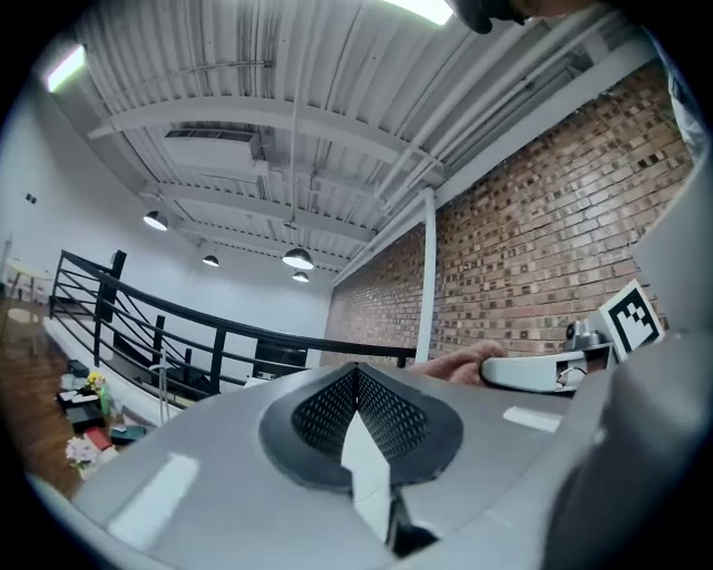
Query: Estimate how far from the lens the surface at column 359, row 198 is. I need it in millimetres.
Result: ~2490 millimetres
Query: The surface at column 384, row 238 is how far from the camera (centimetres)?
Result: ~272.4 centimetres
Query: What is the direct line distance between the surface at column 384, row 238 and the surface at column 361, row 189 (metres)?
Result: ~0.922 metres
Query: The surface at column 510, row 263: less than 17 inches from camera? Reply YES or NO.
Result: NO
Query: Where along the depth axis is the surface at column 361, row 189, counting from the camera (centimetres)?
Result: ~207.2 centimetres
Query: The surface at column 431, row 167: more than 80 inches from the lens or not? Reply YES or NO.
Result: NO
